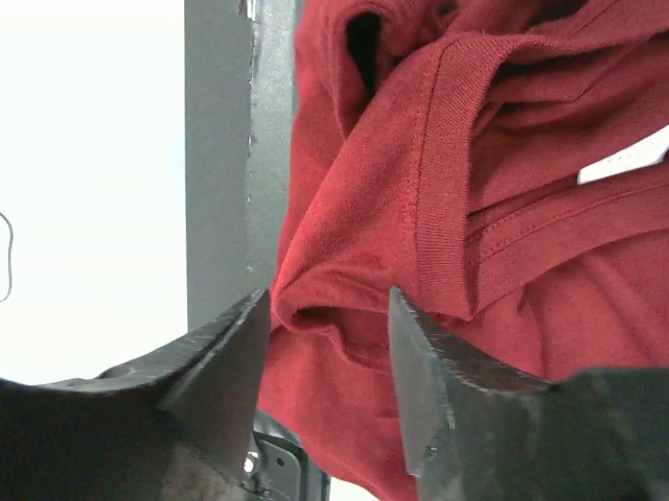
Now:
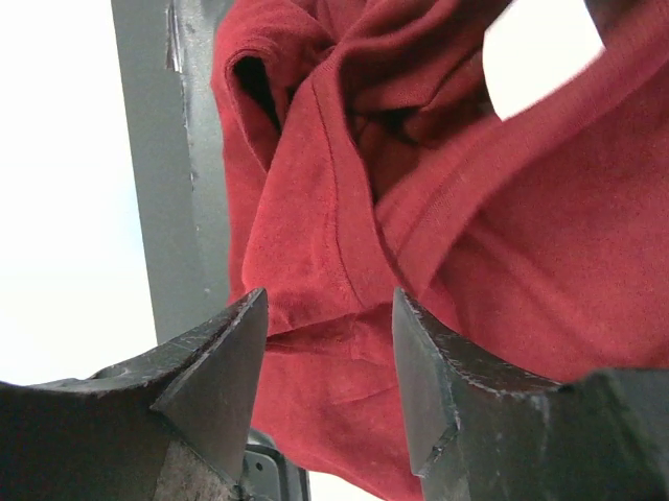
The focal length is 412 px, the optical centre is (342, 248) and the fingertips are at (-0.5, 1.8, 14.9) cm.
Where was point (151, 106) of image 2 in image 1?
[214, 54]
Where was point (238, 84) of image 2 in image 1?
[345, 43]
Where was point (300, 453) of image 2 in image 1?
[328, 459]
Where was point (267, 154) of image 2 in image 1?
[350, 129]
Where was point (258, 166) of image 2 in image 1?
[340, 142]
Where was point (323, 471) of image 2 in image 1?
[349, 480]
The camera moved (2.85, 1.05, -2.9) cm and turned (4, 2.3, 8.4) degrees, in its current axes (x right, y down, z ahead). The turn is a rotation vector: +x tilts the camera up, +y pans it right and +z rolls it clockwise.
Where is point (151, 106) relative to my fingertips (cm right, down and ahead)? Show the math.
Same point in image 1: (214, 54)
Lens distortion: small
With the camera's turn undone = (214, 54) rotated by (-4, -2.3, -8.4) degrees = (175, 107)
Parallax in x = 175 - 151 = 24 px
Pixels from centre = 175 - 342 = -167 px
Depth = (focal length · move right - pixels from centre · move ahead) / parallax = (412 · 2.85 - (-167) · (-2.9)) / 24 = (1174.2 - 484.3) / 24 = 689.9 / 24 = 28.7 cm
Right of the camera ≈ -13.5 cm
Down from the camera ≈ -9.9 cm
Offset = (right, down, depth) - fingertips = (-13.5, -9.9, 28.7) - (-0.5, 1.8, 14.9) = (-13.0, -11.7, 13.8) cm
Between the fingers? no
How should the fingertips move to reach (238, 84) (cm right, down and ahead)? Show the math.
Same point in image 1: (345, 43)
Lens distortion: small
With the camera's turn undone = (345, 43) rotated by (-4, -2.3, -8.4) degrees = (302, 80)
Parallax in x = 302 - 238 = 64 px
Pixels from centre = 302 - 342 = -40 px
Depth = (focal length · move right - pixels from centre · move ahead) / parallax = (412 · 2.85 - (-40) · (-2.9)) / 64 = (1174.2 - 116) / 64 = 1058.2 / 64 = 16.5 cm
Right of the camera = (x - centre x) · depth / focal length = (238 - 342) · 16.5 / 412 = -4.2 cm
Down from the camera = (y - centre y) · depth / focal length = (84 - 248) · 16.5 / 412 = -6.6 cm
Offset = (right, down, depth) - fingertips = (-4.2, -6.6, 16.5) - (-0.5, 1.8, 14.9) = (-3.7, -8.4, 1.6) cm
Between the fingers? no
